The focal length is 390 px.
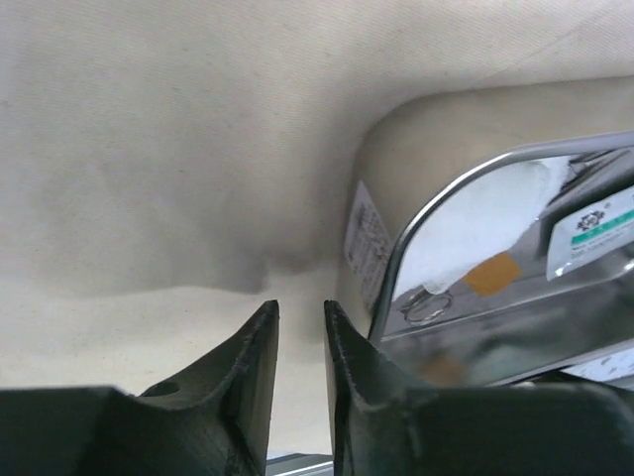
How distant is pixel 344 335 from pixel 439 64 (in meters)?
0.083

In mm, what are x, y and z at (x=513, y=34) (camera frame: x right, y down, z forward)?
(56, -61, 113)

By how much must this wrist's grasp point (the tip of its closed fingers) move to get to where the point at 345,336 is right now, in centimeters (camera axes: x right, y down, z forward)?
(1.4, 0.1, -4.4)

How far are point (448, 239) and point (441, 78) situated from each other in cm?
5.2

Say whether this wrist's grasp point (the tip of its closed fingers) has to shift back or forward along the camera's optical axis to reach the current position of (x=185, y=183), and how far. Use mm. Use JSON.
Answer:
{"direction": "back", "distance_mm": 34}

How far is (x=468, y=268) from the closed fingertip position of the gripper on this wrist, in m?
0.069

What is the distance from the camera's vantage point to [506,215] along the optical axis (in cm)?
13.6

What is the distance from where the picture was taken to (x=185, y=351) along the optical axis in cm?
17.0

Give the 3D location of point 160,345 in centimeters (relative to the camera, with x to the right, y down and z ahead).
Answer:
(-6.9, 4.4, 16.2)

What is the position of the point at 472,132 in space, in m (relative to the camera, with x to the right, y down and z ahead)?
(0.039, -0.028, 0.100)

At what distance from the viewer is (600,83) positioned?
12.9cm

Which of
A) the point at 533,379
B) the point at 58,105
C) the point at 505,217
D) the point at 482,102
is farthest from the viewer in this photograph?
the point at 533,379

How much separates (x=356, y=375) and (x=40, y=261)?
0.103 m

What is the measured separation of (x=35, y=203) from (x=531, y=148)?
0.427 feet

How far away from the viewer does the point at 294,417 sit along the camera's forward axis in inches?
10.23

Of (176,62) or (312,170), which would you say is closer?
(176,62)

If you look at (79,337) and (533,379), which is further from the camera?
(533,379)

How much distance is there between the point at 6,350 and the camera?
0.453 feet

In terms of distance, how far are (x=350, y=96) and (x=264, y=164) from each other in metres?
0.032

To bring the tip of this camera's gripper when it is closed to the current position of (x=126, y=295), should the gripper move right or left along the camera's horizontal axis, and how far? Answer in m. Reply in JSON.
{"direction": "left", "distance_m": 0.062}

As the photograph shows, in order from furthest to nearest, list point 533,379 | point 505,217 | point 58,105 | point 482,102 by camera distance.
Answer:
point 533,379
point 505,217
point 482,102
point 58,105

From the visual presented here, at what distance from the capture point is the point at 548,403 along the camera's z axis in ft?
0.109

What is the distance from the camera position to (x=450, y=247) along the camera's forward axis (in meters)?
0.139

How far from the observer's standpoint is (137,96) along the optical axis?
94 millimetres

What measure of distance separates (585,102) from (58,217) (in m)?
0.157

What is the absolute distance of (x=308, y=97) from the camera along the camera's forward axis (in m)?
0.107

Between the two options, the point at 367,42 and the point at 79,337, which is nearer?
the point at 367,42
